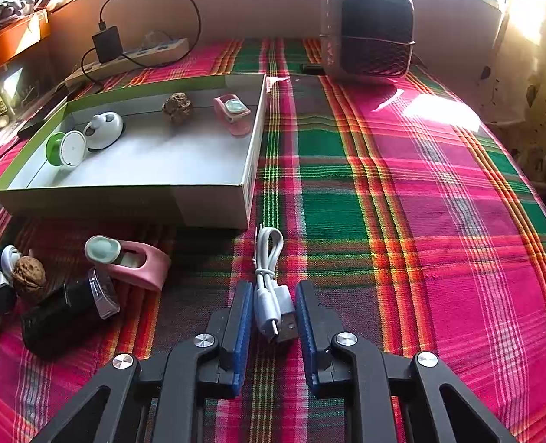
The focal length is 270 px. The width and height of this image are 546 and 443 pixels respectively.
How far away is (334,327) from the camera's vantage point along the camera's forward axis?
85 mm

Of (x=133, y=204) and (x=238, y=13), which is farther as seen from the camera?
(x=238, y=13)

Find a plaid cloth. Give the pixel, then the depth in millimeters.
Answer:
(425, 200), 165 millimeters

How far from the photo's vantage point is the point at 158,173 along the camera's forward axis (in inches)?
7.21

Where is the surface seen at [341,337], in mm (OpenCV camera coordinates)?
(22, 37, 78)

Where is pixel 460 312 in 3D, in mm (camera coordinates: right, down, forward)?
(104, 50, 115)

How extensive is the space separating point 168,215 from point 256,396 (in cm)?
10.6

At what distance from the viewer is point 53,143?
180 millimetres

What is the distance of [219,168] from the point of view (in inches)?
7.21

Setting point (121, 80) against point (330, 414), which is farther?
point (121, 80)

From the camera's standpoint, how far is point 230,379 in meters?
0.07

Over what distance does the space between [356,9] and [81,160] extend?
0.32 m

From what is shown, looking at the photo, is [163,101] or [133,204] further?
[163,101]

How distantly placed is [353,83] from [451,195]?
0.19m

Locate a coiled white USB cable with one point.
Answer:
(271, 282)

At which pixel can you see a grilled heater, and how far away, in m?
[368,33], 0.225 m

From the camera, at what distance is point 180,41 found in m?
0.37

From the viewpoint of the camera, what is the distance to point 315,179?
0.17 metres

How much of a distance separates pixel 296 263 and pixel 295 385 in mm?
62

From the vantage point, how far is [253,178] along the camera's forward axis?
161 mm
